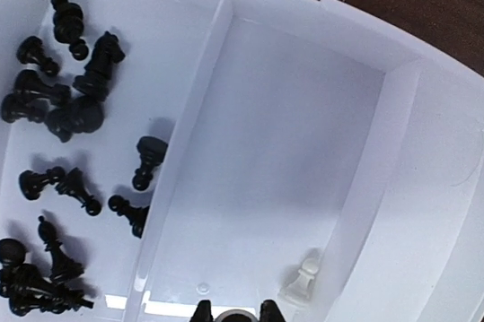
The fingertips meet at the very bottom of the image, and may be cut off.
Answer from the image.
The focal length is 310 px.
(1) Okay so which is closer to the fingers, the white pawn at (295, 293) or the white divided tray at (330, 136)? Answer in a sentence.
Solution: I'd say the white pawn.
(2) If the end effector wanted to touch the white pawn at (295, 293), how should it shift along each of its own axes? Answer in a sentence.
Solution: In the end effector's own frame, reaching the white pawn at (295, 293) takes a move of 3.0 cm right, 3.3 cm down and 3.6 cm forward.
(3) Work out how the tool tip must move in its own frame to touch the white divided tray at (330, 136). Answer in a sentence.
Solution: The gripper should go 4.3 cm right, 3.9 cm up and 6.4 cm forward.
